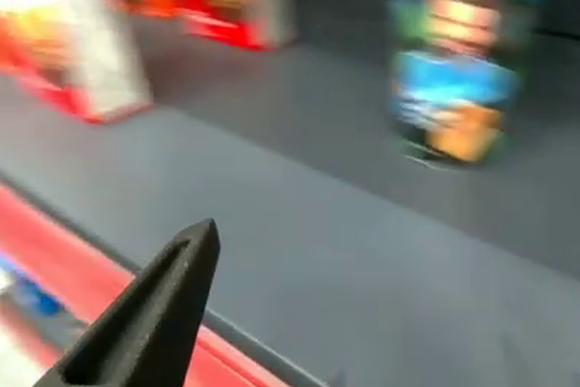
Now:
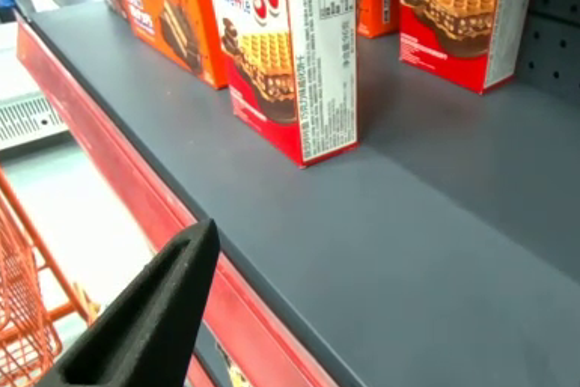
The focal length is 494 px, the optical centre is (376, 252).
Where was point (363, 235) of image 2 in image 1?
[150, 165]
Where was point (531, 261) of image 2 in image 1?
[286, 161]
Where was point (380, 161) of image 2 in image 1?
[169, 113]
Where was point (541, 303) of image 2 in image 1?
[289, 186]
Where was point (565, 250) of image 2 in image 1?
[315, 151]
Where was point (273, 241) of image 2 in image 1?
[69, 181]
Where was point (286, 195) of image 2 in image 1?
[83, 147]
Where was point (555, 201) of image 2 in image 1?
[312, 120]
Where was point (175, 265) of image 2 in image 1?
on the gripper
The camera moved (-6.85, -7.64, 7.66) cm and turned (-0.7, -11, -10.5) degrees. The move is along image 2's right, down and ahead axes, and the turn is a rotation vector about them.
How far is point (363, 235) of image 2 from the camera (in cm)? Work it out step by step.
In image 1: (150, 165)
Lens distortion: small
Without the rotation = (150, 165) rotated by (0.7, 11, 10.5) degrees = (274, 135)
Disparity in y = 135 − 235 = -100 px
Pixels from centre = 135 − 252 = -117 px
Depth = (focal length × move down − pixels from centre × move ahead) ÷ disparity = (494 × (-7.64) − (-117) × 7.66) ÷ (-100) = (-3774.16 − (-896.22)) ÷ (-100) = -2877.94 ÷ (-100) = 28.8 cm
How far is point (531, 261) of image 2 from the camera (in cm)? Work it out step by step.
In image 1: (286, 161)
Lens distortion: small
Without the rotation = (286, 161) rotated by (0.7, 11, 10.5) degrees = (400, 150)
Disparity in x = 400 − 531 = -131 px
Pixels from centre = 400 − 376 = 24 px
Depth = (focal length × move right − pixels from centre × move ahead) ÷ disparity = (494 × (-6.85) − 24 × 7.66) ÷ (-131) = (-3383.9 − 183.84) ÷ (-131) = -3567.74 ÷ (-131) = 27.2 cm
